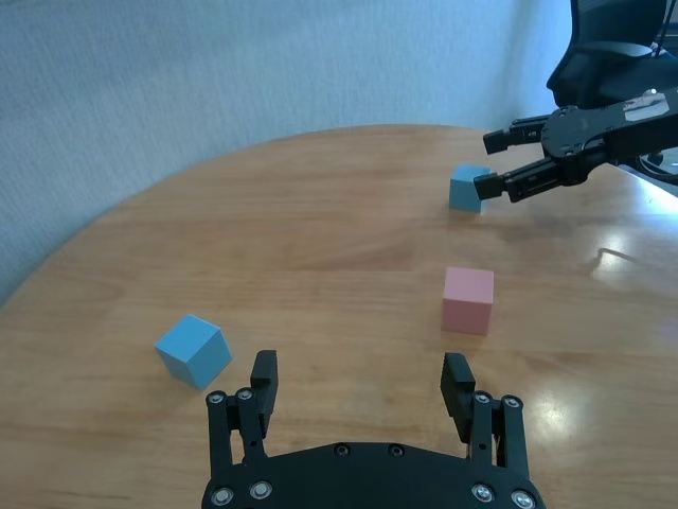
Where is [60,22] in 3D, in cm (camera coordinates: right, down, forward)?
(-25.7, -22.2, 38.8)

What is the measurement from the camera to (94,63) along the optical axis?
1.376 ft

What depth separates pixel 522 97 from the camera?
164.1 cm

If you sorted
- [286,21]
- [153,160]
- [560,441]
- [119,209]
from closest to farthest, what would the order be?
1. [560,441]
2. [119,209]
3. [153,160]
4. [286,21]

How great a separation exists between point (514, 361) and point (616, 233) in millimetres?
166

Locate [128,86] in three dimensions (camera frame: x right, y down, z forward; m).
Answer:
(-0.225, -0.189, 0.452)

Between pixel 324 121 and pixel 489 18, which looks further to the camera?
pixel 489 18

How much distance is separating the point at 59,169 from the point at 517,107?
1.651 metres

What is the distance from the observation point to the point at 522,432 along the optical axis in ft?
0.422

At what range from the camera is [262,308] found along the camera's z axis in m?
0.316

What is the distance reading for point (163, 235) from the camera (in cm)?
41.3

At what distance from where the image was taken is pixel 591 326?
266 mm

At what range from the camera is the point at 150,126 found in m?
0.486

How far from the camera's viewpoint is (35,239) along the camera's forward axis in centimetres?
42.2

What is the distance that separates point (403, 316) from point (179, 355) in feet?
0.487

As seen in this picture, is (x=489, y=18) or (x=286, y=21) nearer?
(x=286, y=21)

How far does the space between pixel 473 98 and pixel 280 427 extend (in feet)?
4.069

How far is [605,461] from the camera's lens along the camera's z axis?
201mm

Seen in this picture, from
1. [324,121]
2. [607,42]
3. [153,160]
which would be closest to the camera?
[153,160]

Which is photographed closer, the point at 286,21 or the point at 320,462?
the point at 320,462

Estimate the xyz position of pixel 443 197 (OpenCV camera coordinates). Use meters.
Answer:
(0.107, -0.060, 0.407)

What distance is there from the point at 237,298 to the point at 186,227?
135 millimetres

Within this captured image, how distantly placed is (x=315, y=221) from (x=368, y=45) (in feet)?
1.701
